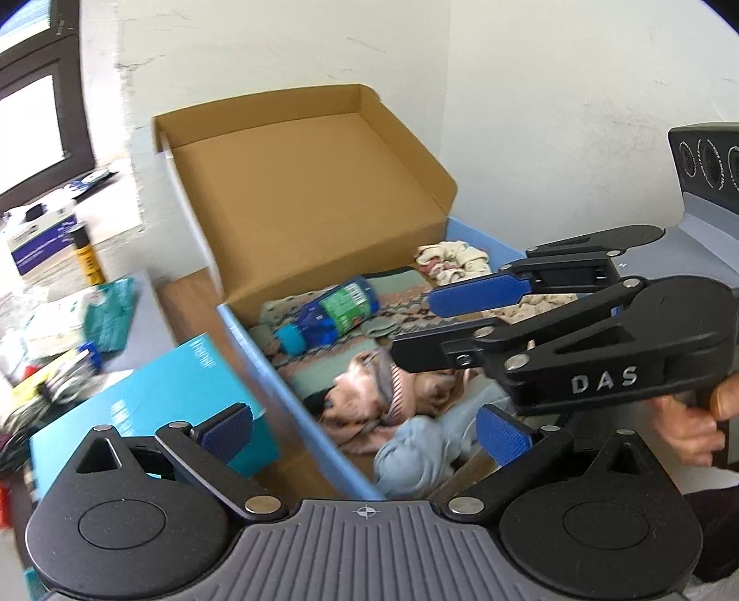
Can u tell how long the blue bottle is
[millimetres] 102 mm
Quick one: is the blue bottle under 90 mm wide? Yes
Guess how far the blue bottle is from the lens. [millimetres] 319 mm
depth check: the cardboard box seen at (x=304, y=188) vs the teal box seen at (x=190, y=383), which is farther The cardboard box
